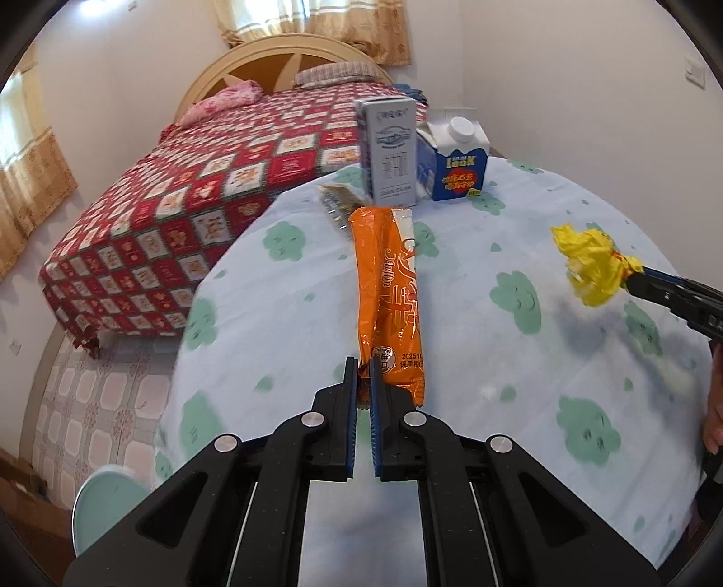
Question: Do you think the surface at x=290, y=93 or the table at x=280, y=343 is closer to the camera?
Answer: The table at x=280, y=343

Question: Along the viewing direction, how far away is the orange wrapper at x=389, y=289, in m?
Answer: 0.153 m

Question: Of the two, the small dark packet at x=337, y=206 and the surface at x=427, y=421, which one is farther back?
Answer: The small dark packet at x=337, y=206

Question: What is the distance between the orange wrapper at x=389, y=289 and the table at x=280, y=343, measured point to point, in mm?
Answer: 99 mm

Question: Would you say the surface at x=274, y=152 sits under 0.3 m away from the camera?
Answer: No

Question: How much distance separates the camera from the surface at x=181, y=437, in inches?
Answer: 6.0 in

